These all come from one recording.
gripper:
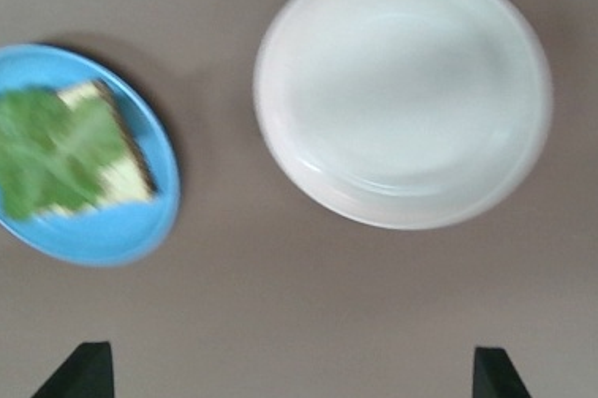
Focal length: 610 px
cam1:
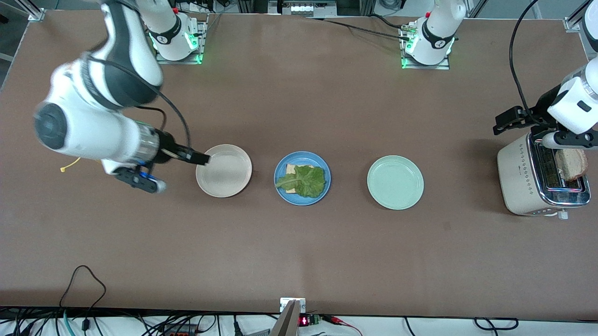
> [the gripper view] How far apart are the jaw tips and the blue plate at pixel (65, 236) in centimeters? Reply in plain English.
Straight-line range from the fingertips to the blue plate at pixel (65, 236): 43.2 cm.
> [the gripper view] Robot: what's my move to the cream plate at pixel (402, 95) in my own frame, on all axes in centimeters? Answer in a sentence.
The TCP reaches the cream plate at pixel (402, 95) after a tool-frame translation of 5.8 cm right, 5.7 cm up and 27.7 cm forward.
